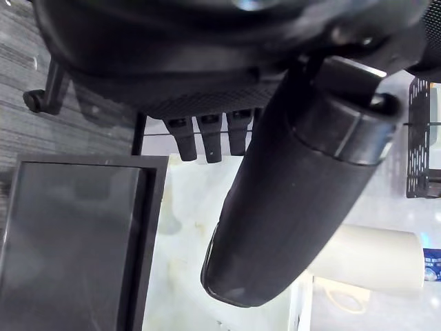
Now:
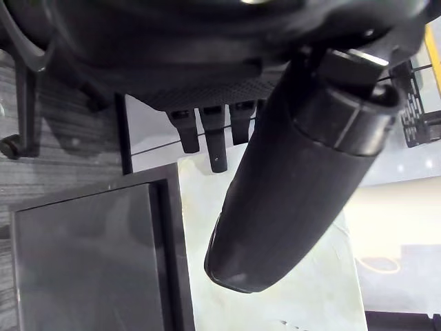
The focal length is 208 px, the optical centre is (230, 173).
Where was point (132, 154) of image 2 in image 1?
[145, 135]
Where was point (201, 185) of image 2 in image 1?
[184, 183]
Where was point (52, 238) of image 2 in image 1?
[47, 194]
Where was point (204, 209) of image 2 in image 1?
[181, 205]
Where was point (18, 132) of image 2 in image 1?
[44, 88]
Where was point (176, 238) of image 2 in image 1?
[151, 224]
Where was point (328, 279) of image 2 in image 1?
hidden
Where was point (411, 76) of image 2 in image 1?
[426, 128]
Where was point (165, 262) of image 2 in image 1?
[136, 242]
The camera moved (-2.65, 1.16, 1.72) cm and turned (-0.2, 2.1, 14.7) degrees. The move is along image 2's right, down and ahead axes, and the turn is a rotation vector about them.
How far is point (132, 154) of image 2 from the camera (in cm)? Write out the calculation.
In image 1: (145, 135)
Lens distortion: small
Without the rotation = (145, 135) rotated by (0.2, -2.1, -14.7) degrees = (129, 158)
Shift in y = 158 - 154 = 4 px, too small to triangulate
Estimated depth ≈ 92.5 cm
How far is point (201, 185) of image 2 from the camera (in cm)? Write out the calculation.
In image 1: (184, 183)
Lens distortion: small
Without the rotation = (184, 183) rotated by (0.2, -2.1, -14.7) degrees = (180, 195)
Shift in x = 180 - 201 = -21 px
Pixels from centre = 180 - 230 = -50 px
Depth = (focal length · move right - pixels from centre · move ahead) / shift = (208 · (-2.65) - (-50) · 1.72) / (-21) = (-551.2 - (-86)) / (-21) = -465.2 / (-21) = 22.2 cm
